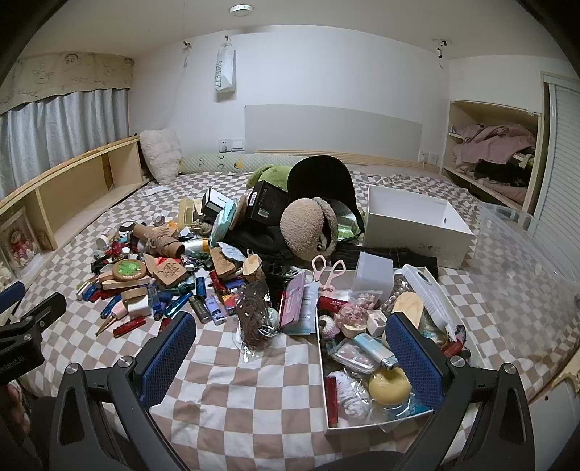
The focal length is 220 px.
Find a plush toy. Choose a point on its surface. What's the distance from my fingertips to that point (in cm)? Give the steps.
Where the fingertips would meet: at (294, 311), depth ≈ 12.9 cm
Plush toy: at (308, 228), depth ≈ 49.9 cm
Ahead = object depth − fingertip depth = 49.9 − 12.9 = 37.0 cm
Right of the fingertips ≈ 3.6 cm
Down from the fingertips ≈ -8.2 cm
Straight-line distance = √(ahead² + right² + down²) = √(37.0² + 3.6² + (-8.2)²) = 38.1 cm
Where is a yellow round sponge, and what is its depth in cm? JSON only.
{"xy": [390, 386], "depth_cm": 22.2}
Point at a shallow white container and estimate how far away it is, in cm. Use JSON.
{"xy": [322, 362], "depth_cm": 28.2}
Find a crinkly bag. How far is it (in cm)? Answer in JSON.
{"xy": [256, 319], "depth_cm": 37.1}
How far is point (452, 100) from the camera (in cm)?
98.2
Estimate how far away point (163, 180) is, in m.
1.08
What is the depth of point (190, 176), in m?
1.17
